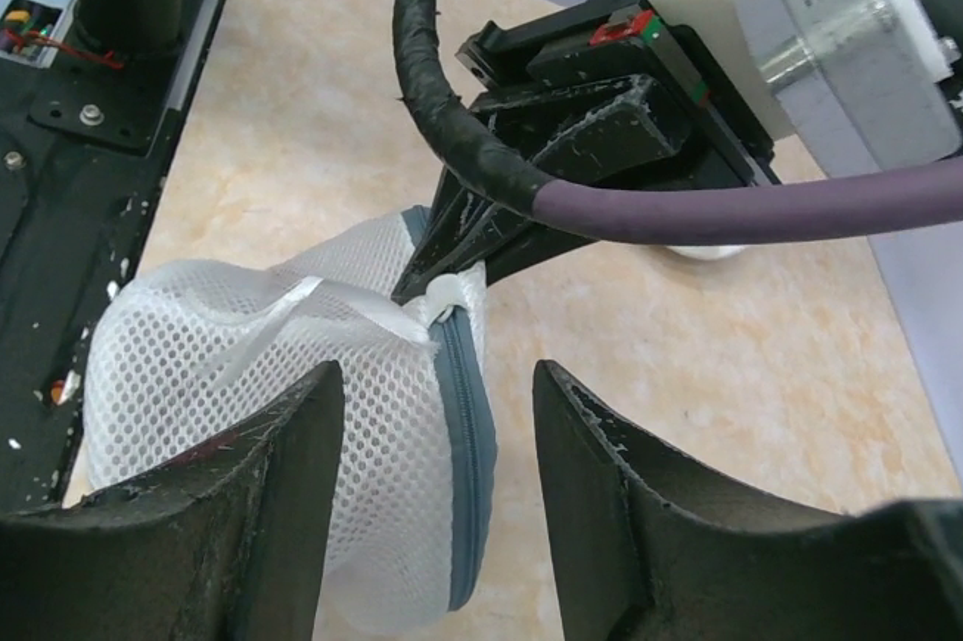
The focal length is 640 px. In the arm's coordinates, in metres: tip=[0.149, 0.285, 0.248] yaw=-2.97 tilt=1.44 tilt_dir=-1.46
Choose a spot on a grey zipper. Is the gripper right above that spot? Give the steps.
Grey zipper: at (469, 416)
Spot straight below the gripper: (369, 445)
Error right in the image ≈ 0.024 m
Error up in the image ≈ 0.006 m
Image right, in the arm's axes = (cos(yaw), sin(yaw)) = (cos(-2.97), sin(-2.97)) = (-0.985, -0.171)
Image up, in the arm's axes = (-sin(yaw), cos(yaw)) = (0.171, -0.985)
Move = error right × image right + error up × image up = 0.024 × (-0.985, -0.171) + 0.006 × (0.171, -0.985) = (-0.023, -0.010) m
New position = tip + move = (0.149, 0.285) + (-0.023, -0.010) = (0.126, 0.275) m
Distance to move = √((-0.023)² + (-0.010)²) = 0.025 m
Lined up (within 0.02 m)? 0.025 ≥ 0.02, so no
